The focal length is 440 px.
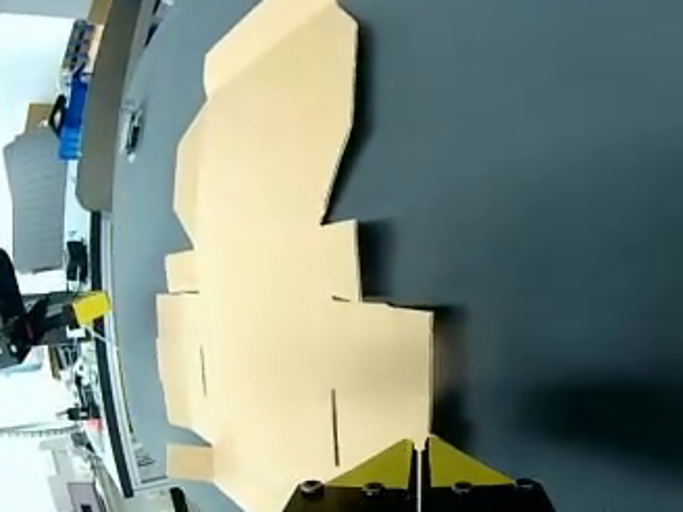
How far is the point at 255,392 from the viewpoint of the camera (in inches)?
11.71

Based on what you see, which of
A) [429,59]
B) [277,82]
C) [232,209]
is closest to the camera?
[429,59]

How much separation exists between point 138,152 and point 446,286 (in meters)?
0.608

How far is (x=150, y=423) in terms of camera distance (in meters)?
0.578

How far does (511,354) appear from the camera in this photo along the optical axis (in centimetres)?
14.6

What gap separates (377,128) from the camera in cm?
20.3

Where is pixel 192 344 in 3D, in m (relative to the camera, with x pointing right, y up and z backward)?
(-0.143, -0.080, -0.394)

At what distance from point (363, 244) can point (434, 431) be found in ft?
0.302

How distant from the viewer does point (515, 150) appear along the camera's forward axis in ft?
0.481

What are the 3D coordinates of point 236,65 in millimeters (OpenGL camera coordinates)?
(-93, 158, -338)

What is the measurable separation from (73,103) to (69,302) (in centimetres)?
205.9

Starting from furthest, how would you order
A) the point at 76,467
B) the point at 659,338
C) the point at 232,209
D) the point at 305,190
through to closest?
the point at 76,467
the point at 232,209
the point at 305,190
the point at 659,338

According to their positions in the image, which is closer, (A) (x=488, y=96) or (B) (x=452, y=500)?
(B) (x=452, y=500)

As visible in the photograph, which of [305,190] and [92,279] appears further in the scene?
[92,279]

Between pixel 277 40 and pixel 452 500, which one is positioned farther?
pixel 277 40

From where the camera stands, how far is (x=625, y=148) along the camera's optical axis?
0.114m

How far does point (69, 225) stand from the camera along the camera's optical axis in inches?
88.22

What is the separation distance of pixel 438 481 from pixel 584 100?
0.413ft

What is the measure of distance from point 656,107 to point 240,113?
11.27 inches

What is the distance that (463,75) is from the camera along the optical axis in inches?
6.51

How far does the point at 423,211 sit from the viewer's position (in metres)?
0.180

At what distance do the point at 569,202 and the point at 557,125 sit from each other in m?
0.028

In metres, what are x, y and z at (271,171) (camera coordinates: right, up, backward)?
(-0.046, 0.054, -0.276)
